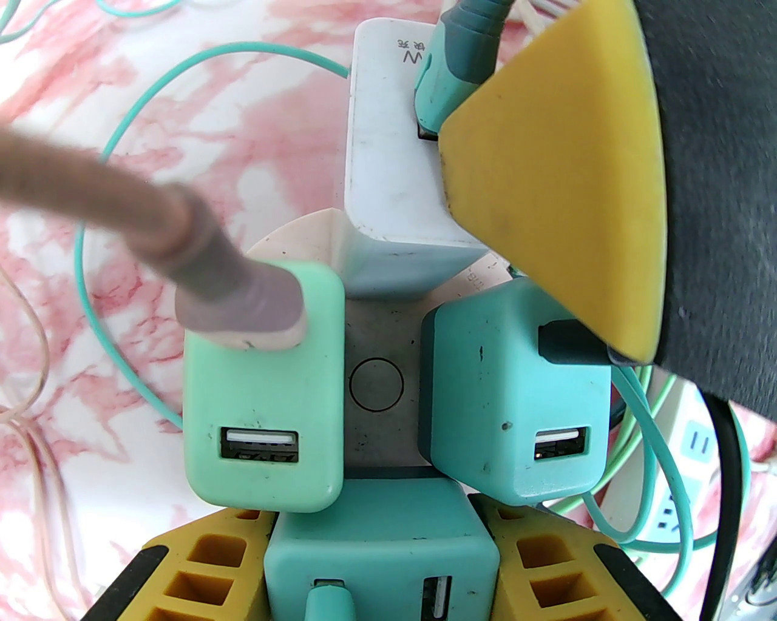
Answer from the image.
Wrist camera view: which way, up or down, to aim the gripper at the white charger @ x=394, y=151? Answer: up
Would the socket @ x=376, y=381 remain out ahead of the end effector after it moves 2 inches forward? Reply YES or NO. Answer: NO
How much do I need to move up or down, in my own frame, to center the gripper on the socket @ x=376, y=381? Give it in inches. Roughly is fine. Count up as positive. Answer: 1
